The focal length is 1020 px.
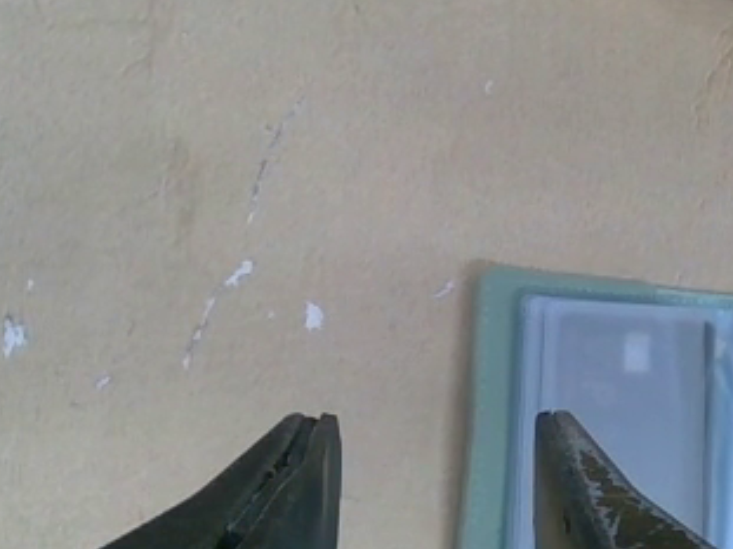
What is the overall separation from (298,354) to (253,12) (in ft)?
0.291

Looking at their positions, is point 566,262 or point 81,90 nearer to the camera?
point 81,90

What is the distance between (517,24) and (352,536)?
14.8 cm

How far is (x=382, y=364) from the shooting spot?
270 mm

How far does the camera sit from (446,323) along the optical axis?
0.275 meters

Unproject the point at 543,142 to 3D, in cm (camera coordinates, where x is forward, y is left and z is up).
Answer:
(28.7, -5.1, 3.8)

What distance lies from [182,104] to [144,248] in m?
0.037

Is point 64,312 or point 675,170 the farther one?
point 675,170

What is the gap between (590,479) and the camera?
109mm

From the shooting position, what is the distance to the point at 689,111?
302 millimetres

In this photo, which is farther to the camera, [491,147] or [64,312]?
[491,147]

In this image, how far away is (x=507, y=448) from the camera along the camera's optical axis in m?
0.272

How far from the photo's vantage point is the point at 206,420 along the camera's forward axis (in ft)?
0.840

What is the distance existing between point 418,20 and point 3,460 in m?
0.153

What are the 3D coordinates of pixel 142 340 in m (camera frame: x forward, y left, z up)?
(0.253, 0.053, -0.016)

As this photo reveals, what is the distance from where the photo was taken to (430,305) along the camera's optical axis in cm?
27.4

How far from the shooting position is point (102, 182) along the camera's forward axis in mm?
252

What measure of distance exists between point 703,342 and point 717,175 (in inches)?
2.14

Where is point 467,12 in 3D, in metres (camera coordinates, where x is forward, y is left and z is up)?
(0.282, -0.029, 0.073)

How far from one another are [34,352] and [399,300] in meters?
0.090

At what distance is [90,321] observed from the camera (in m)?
0.250
